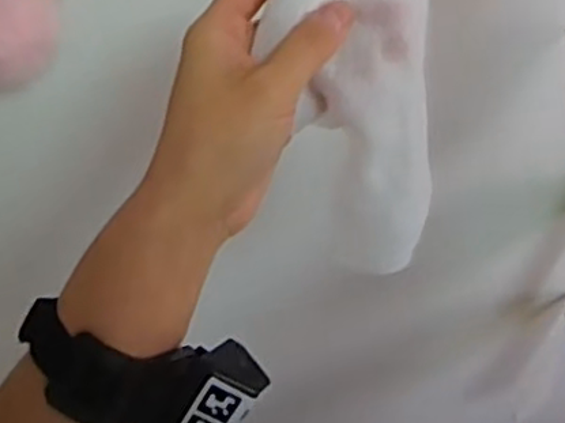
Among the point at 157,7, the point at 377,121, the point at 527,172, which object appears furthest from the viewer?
the point at 527,172

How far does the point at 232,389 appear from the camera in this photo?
364mm

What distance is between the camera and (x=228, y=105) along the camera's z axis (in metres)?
0.333

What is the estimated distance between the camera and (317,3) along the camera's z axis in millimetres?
353

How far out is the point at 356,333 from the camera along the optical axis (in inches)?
42.32

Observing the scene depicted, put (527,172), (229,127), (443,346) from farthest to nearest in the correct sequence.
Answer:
1. (443,346)
2. (527,172)
3. (229,127)

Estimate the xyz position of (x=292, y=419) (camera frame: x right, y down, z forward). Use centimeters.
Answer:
(1.3, 28.4, 116.5)

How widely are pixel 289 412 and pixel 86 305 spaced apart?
0.841 m

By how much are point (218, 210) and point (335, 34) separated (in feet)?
0.290

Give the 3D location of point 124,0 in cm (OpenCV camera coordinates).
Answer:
(-10.5, -14.0, 55.3)

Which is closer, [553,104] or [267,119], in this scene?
[267,119]

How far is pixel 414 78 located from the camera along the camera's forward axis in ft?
1.214

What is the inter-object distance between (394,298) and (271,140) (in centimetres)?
71.3

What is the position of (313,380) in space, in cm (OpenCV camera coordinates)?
(4.1, 22.3, 112.7)

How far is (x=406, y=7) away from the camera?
0.357 m

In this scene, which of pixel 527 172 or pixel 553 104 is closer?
pixel 553 104

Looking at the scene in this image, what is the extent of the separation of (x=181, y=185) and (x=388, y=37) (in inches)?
4.26

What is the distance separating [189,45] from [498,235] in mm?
639

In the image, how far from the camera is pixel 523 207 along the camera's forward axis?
887mm

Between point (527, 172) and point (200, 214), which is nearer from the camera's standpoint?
point (200, 214)

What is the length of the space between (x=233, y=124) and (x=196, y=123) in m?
0.019

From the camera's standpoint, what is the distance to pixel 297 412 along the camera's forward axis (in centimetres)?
115.7

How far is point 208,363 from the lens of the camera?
0.367 metres
